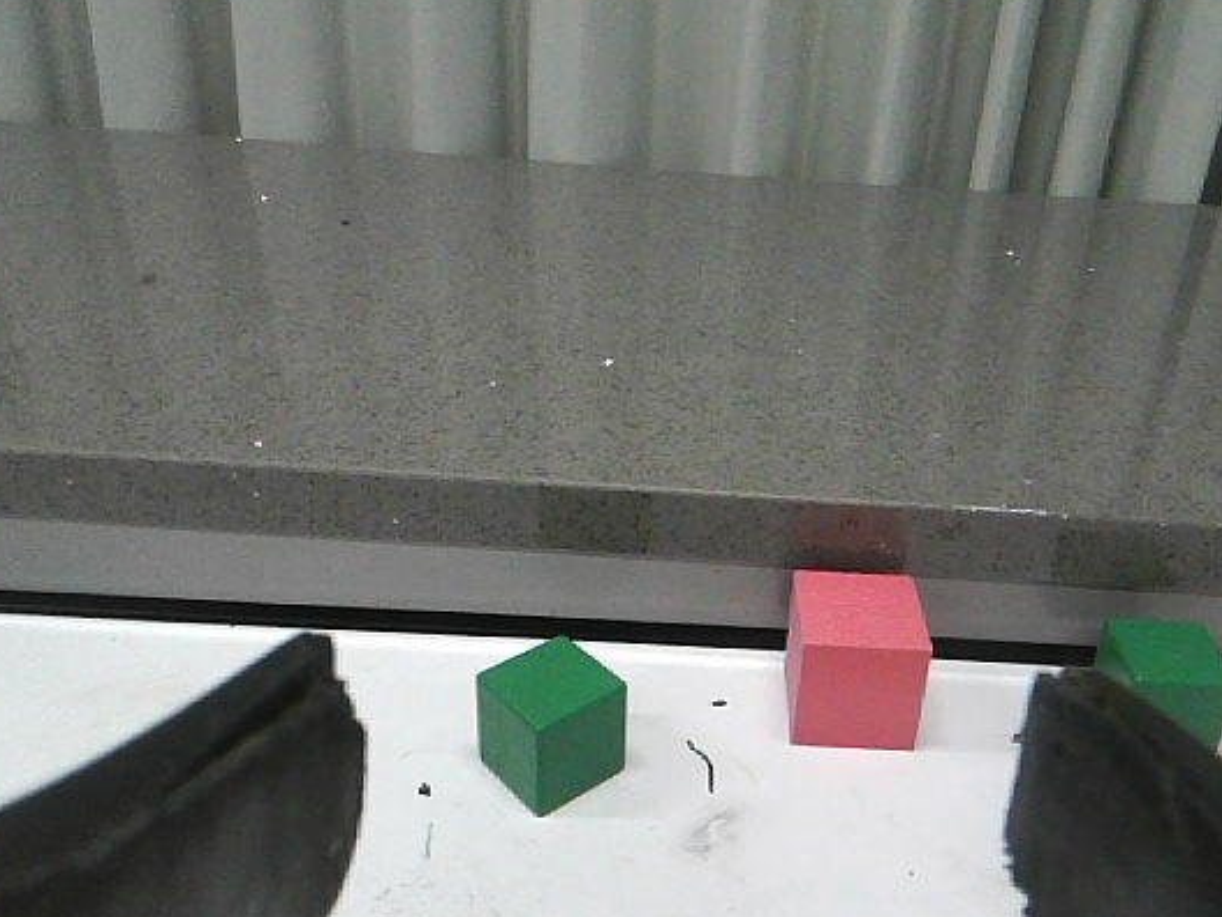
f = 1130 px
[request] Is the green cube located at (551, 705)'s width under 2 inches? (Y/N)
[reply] N
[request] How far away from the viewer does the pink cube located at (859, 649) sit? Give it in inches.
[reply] 20.5
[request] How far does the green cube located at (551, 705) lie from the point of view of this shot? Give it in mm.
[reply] 489
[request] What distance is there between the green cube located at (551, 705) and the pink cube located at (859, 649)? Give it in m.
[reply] 0.141
